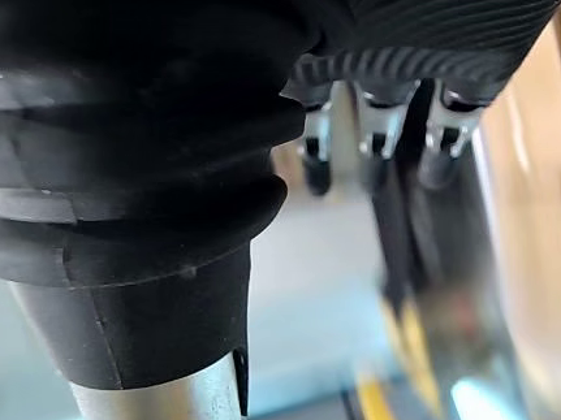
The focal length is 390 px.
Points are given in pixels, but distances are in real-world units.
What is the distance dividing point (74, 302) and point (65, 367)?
1.7 cm

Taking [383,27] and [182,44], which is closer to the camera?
[182,44]

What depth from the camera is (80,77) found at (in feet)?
0.158

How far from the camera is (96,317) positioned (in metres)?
0.069

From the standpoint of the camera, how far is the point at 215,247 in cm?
6.9

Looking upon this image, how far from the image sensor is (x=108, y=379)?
75mm

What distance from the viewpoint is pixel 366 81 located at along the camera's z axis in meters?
0.097

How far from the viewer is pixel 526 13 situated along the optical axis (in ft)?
0.249

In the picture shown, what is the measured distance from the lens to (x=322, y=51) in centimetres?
7.2

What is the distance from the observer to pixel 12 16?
0.044m

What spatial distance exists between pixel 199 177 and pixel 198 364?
0.040 metres

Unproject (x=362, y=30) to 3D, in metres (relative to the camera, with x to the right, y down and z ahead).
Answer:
(0.015, -0.032, 0.073)

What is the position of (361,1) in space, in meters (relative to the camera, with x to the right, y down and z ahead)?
(0.013, -0.033, 0.065)

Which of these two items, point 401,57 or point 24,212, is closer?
point 24,212

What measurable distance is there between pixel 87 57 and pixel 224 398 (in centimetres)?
7.0

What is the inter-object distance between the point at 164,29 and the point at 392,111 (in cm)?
11.4

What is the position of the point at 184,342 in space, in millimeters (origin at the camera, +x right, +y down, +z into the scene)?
(-18, 26, 77)

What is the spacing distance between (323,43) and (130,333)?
61mm

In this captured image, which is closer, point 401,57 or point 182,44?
point 182,44

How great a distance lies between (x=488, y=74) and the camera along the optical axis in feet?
0.340
